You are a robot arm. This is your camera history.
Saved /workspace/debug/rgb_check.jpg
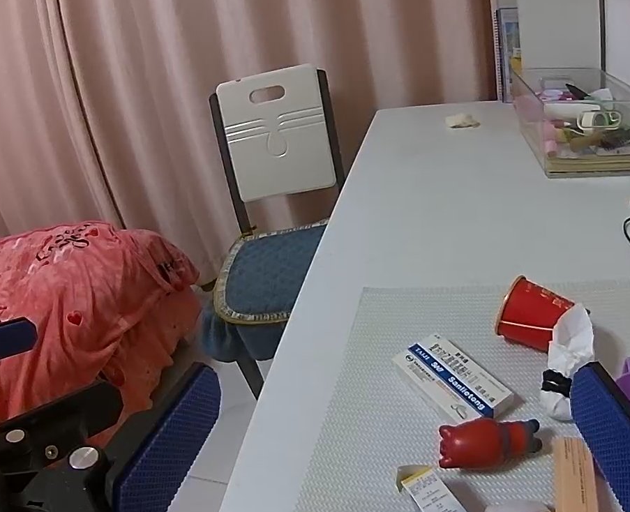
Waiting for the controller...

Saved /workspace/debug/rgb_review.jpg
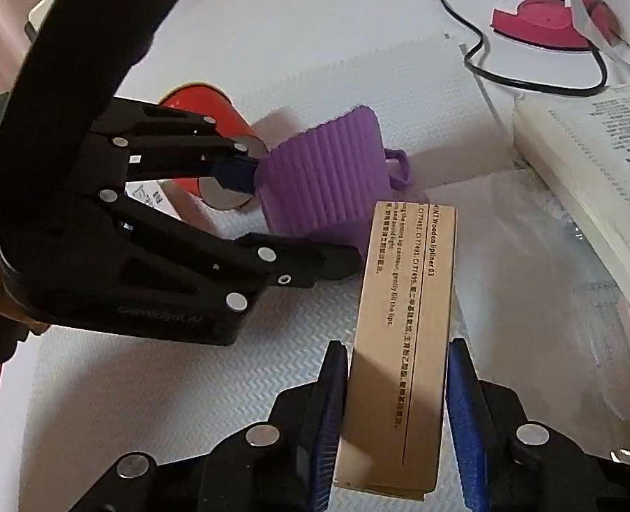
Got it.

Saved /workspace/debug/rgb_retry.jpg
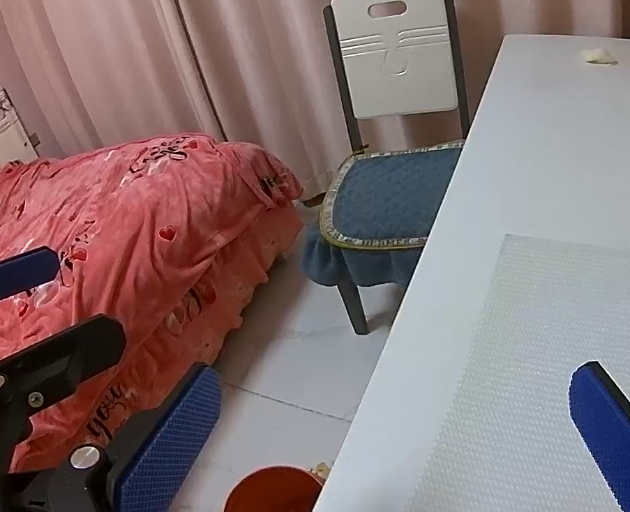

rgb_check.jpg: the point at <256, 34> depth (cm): 127
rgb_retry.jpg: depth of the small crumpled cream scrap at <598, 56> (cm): 71
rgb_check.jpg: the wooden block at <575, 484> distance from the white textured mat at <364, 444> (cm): 18
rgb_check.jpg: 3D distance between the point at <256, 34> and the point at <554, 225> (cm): 113
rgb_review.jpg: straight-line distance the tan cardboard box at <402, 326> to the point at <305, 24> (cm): 41
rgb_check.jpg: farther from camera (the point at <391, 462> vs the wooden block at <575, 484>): point at <391, 462>
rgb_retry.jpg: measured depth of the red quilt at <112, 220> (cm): 112
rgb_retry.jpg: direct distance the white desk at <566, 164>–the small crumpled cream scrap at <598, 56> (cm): 47
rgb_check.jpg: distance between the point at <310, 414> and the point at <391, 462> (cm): 10
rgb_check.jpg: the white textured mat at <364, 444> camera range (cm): 35
